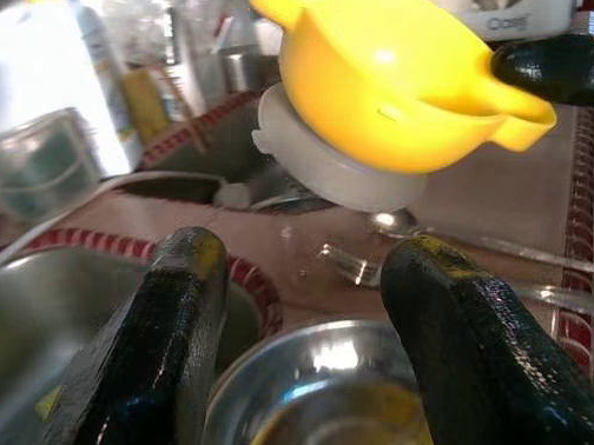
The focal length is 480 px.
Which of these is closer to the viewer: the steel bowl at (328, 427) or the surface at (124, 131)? The nearer one is the steel bowl at (328, 427).
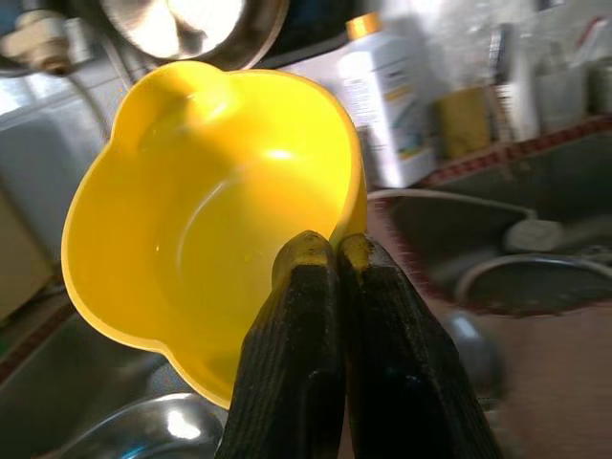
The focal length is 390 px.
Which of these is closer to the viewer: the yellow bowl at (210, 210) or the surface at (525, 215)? The nearer one is the yellow bowl at (210, 210).
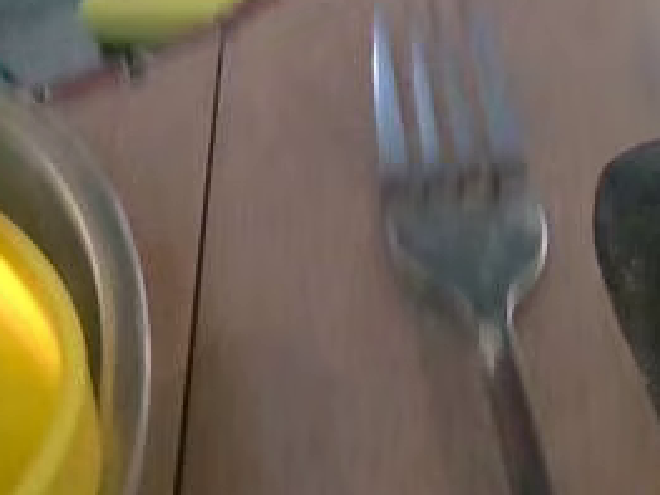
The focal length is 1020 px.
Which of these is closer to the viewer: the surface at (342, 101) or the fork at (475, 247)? The nearer one is the fork at (475, 247).
